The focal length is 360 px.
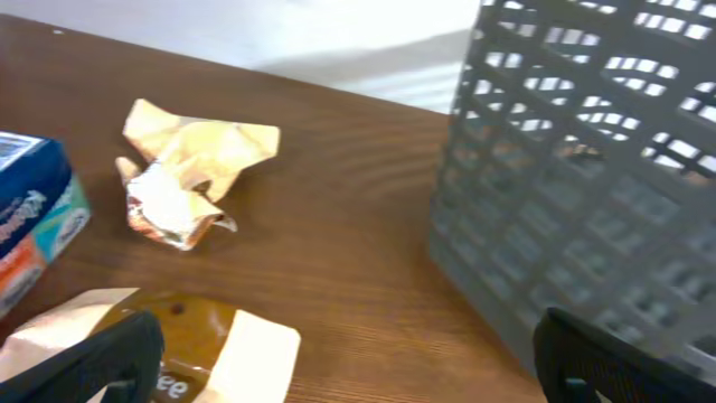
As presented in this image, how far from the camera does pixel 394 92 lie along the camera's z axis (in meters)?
0.609

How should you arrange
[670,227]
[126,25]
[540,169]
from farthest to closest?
[126,25] → [540,169] → [670,227]

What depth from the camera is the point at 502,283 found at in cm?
26.7

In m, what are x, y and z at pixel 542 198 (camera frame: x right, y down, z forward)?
(0.109, -0.002, 0.216)

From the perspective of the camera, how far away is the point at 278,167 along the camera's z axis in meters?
0.402

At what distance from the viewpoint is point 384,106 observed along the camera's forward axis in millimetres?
590

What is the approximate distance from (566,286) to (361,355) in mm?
142

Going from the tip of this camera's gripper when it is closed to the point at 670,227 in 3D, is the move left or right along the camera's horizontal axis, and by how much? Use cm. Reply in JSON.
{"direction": "right", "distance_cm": 13.7}

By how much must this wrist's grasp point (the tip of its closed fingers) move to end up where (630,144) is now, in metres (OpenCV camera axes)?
(0.123, -0.059, 0.067)

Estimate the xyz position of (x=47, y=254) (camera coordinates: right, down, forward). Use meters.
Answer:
(-0.216, 0.036, 0.249)

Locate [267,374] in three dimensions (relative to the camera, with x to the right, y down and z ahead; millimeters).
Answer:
(-49, 93, 195)

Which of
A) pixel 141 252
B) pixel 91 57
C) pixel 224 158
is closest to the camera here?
pixel 141 252

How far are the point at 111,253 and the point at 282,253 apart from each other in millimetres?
129

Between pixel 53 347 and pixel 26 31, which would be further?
pixel 26 31

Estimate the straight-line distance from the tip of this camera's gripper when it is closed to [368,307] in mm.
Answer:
201

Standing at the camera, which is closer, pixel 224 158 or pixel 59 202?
pixel 59 202

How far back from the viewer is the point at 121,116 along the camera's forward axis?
0.411 m

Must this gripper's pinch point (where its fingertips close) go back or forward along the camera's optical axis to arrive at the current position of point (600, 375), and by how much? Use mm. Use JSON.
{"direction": "back", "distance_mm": 24}

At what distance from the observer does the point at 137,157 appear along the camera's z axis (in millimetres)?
364

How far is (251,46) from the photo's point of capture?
0.569 metres

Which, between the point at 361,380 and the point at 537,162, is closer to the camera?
the point at 537,162

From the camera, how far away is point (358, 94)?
60.8 cm

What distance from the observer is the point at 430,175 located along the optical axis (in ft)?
1.508

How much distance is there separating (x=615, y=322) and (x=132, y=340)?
224 millimetres

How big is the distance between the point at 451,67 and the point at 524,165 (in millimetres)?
411

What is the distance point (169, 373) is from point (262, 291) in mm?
94

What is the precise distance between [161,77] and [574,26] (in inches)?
20.08
